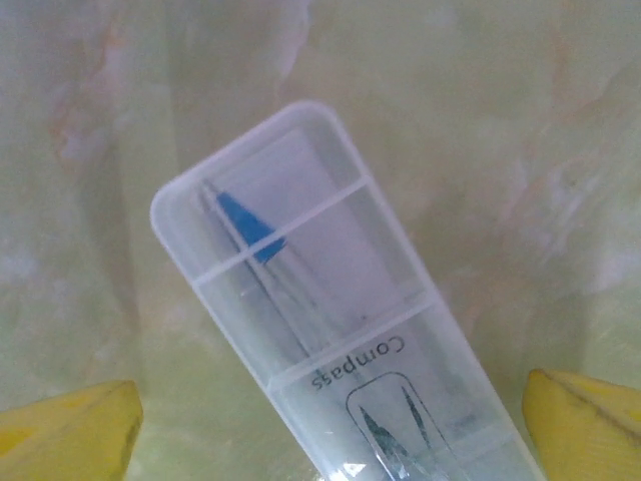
The compass case @ (321, 302) lies at roughly 9.4 centimetres from the camera.
The range from the camera to pixel (148, 402) is 10.0 centimetres.
Measured from the camera, pixel (56, 305) is 9.6 centimetres away.
Relative to the camera, pixel (207, 419) sits at a depth of 10.0 centimetres.
The depth at pixel (171, 200) is 9.0 centimetres.
The 3D distance between pixel (478, 365) and the compass case @ (321, 302) comes to 4.2 centimetres.
The estimated depth of pixel (478, 365) from the camera is 9.6 centimetres.
